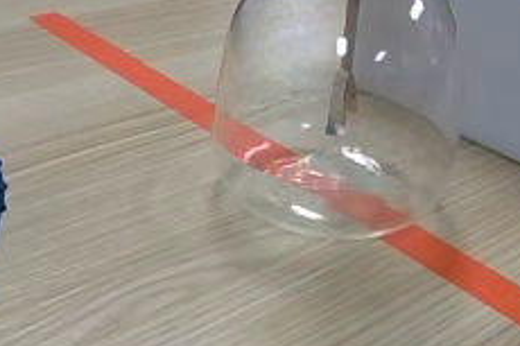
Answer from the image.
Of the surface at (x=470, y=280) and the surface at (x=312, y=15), the surface at (x=312, y=15) is higher.
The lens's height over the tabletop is 189 millimetres.
